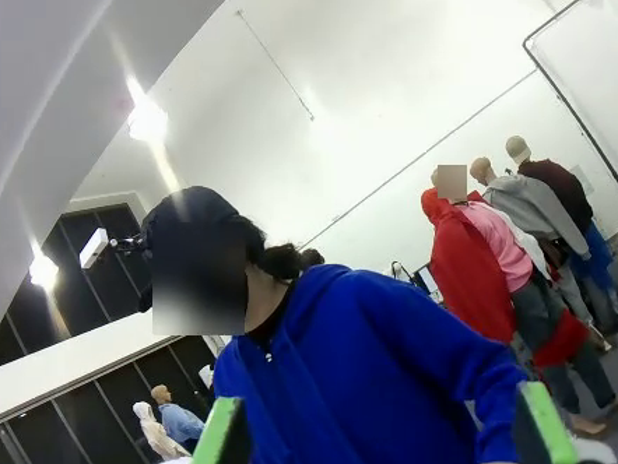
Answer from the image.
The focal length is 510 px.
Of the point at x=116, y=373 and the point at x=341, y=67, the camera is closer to the point at x=341, y=67.
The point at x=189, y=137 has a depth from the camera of 571 cm.
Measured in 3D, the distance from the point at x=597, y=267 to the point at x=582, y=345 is 99 cm.
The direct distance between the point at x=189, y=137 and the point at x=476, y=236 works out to 428 cm.
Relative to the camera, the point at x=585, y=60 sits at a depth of 300 cm.
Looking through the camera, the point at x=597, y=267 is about 282 cm away.
